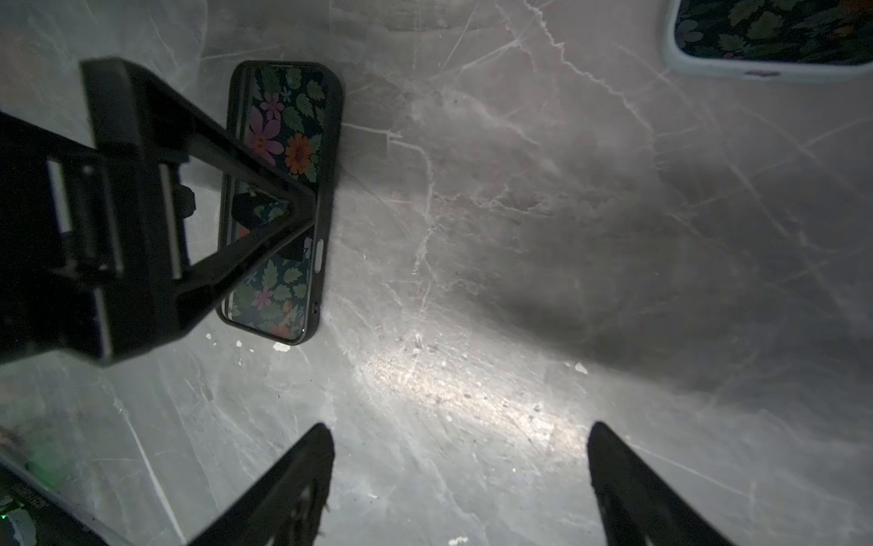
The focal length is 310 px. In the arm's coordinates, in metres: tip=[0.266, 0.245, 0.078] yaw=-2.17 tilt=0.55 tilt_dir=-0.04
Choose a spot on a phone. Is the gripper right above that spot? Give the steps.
Phone: pixel (286, 97)
Where the gripper would land: (491, 367)
Gap right in the picture ≈ -0.115 m
Gap up in the picture ≈ 0.140 m
Picture right, in the arm's axes = (cos(yaw), sin(yaw)) = (cos(-2.17), sin(-2.17)) = (-0.564, -0.826)
Picture up, in the arm's axes = (-sin(yaw), cos(yaw)) = (0.826, -0.564)
Move = gap right * picture right + gap up * picture up = -0.115 * (-0.564, -0.826) + 0.140 * (0.826, -0.564) = (0.180, 0.016) m
New position = tip + move = (0.266, 0.245) + (0.180, 0.016) = (0.446, 0.261) m
Length of the move = sqrt(0.180^2 + 0.016^2) = 0.181 m
Lined up (within 0.02 m)? 0.181 >= 0.02, so no
